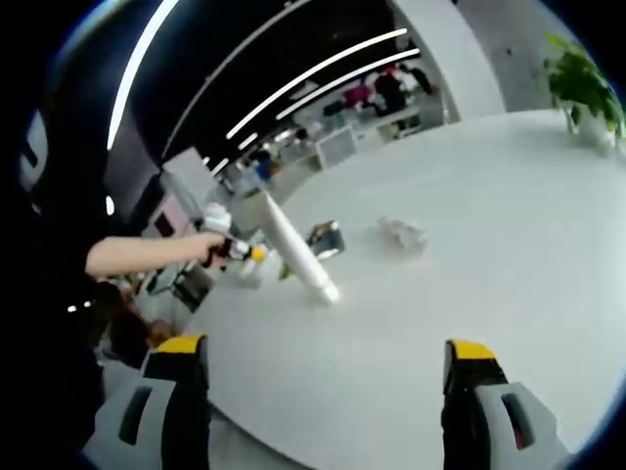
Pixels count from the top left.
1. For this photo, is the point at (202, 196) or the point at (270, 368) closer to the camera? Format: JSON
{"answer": "point at (270, 368)"}
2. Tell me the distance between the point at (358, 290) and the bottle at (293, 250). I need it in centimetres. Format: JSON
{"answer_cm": 11.3}
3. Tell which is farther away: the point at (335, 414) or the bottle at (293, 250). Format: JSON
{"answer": "bottle at (293, 250)"}
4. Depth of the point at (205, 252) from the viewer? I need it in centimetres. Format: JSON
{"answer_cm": 42.0}
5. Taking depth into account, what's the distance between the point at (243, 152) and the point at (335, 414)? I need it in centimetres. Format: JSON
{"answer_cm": 591.7}
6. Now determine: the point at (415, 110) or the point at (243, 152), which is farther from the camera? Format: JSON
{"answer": "point at (243, 152)"}
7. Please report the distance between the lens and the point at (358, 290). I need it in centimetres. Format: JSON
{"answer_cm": 29.8}
